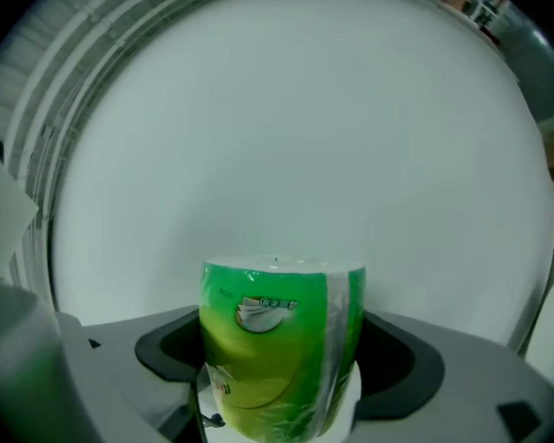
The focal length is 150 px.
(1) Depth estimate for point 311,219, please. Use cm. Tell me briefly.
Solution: In this image, the depth of point 311,219 is roughly 16.2 cm.
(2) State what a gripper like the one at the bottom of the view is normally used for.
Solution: It is normally used for grasping, holding and moving objects.
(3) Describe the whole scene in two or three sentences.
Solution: A gripper with grey arms and black pads holds a green and yellow plastic-wrapped item in front of a large, plain pale surface. Grey, rail-like lines curve along the left side, and a few cluttered, dark details show at the top right. The view is strongly curved, as if through a wide-angle lens.
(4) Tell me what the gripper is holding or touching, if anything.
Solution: It is holding a green and yellow item wrapped in shiny plastic.
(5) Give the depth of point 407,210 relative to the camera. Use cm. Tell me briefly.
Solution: Point 407,210 appears at a camera distance of 14.4 cm.
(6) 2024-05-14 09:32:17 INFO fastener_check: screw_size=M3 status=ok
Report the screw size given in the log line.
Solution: M3
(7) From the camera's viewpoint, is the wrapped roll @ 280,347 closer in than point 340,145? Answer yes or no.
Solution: Yes
